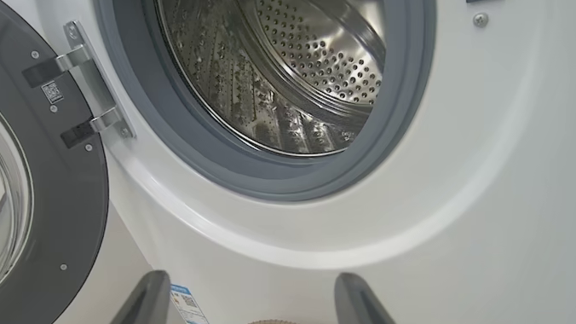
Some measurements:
- How far would I have to move to get from the washing machine at pixel [547, 208] to the spot at pixel [148, 314] in a straight line (cm)? Return JSON.
- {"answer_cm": 31.8}
- quick q: the spot at pixel [46, 257] farther from cam than the washing machine at pixel [547, 208]? Return JSON.
- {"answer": true}
- I'm trying to figure out if the spot at pixel [134, 132] or the spot at pixel [494, 155] is closer to the camera. Which? Return JSON.
- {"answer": "spot at pixel [494, 155]"}
- What distance separates the spot at pixel [527, 256] from the camera (cm)? Return JSON.
- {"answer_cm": 34.3}
- Which of the spot at pixel [452, 176] and the spot at pixel [175, 32] is at the front, depth-wise? Return JSON.
- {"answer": "spot at pixel [452, 176]"}
